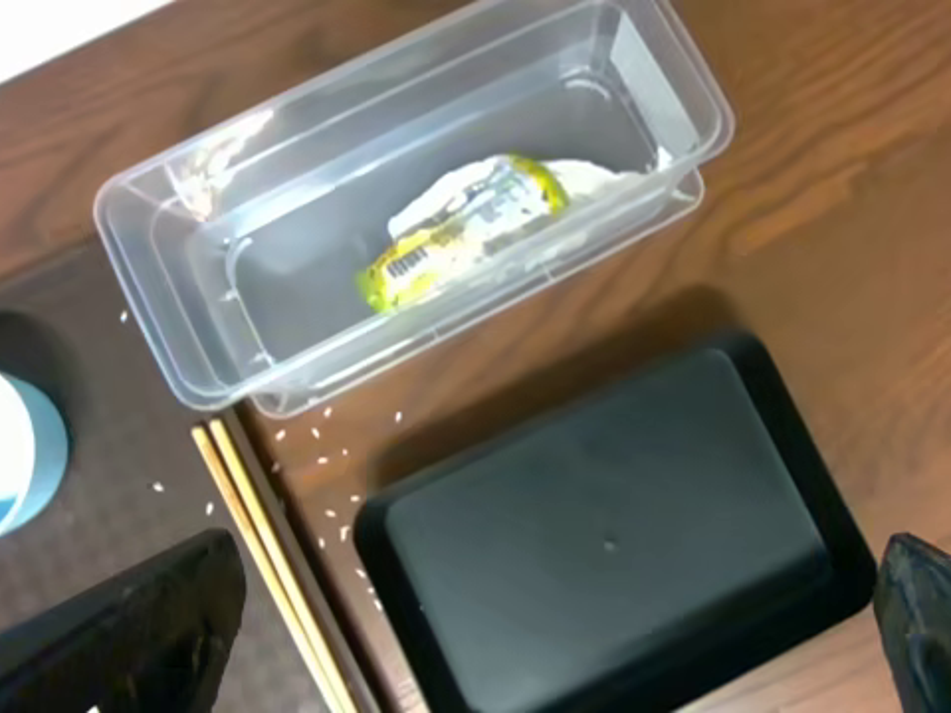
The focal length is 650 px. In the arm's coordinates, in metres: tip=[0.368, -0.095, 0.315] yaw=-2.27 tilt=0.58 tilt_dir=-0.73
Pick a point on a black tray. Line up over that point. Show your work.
Black tray: at (621, 553)
Spot straight below the gripper: (543, 486)
Offset right in the image ≈ 0.050 m
Offset up in the image ≈ -0.042 m
Image right, in the arm's axes = (cos(yaw), sin(yaw)) = (cos(-2.27), sin(-2.27)) = (-0.644, -0.765)
Image up, in the arm's axes = (-sin(yaw), cos(yaw)) = (0.765, -0.644)
Move = offset right · image right + offset up · image up = 0.050 · (-0.644, -0.765) + (-0.042) · (0.765, -0.644) = (-0.064, -0.011) m
Goal = tip + move = (0.368, -0.095) + (-0.064, -0.011) = (0.304, -0.106) m
Distance to move = √((-0.064)² + (-0.011)²) = 0.065 m
Lined up before the move (within 0.02 m)? 0.065 ≥ 0.02, so no
